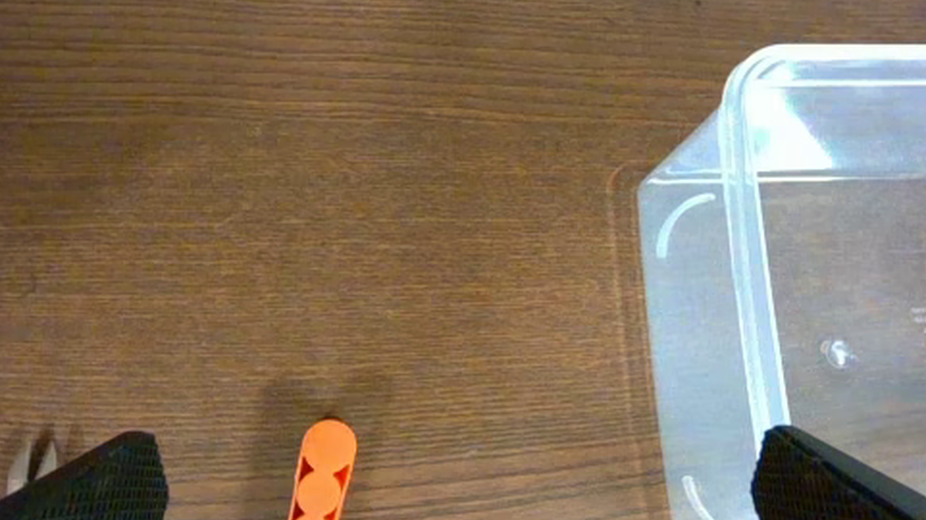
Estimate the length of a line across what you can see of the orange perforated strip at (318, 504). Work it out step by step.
Real span ≈ 1.7 cm
Endpoints: (293, 500), (341, 509)
Apparent span = √((341 - 293)² + (509 - 500)²) = 49 px
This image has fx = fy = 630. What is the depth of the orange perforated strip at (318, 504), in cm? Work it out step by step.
Depth = focal length · real span / apparent span = 630 · 1.7 / 49 = 21.9 cm
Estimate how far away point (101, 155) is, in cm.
25.5
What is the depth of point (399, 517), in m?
0.239
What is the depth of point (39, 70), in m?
0.260
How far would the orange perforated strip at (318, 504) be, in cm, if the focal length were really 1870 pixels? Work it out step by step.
Depth = focal length · real span / apparent span = 1870 · 1.7 / 49 = 64.9 cm
